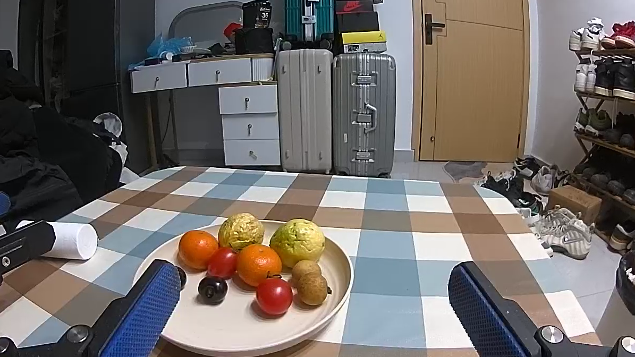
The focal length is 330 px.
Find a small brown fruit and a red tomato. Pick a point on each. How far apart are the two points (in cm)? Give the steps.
Small brown fruit: pixel (312, 288), depth ≈ 25.4 cm
Red tomato: pixel (273, 295), depth ≈ 24.3 cm
Gap in the image plane ≈ 3.1 cm
Depth gap = 25.4 − 24.3 = 1.1 cm
Straight-line distance = √(gap in the image plane² + depth gap²) = √(3.1² + 1.1²) = 3.3 cm
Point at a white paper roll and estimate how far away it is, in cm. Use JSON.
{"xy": [76, 242], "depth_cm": 29.3}
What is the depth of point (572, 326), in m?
0.196
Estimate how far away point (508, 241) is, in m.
0.348
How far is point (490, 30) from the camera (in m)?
1.933
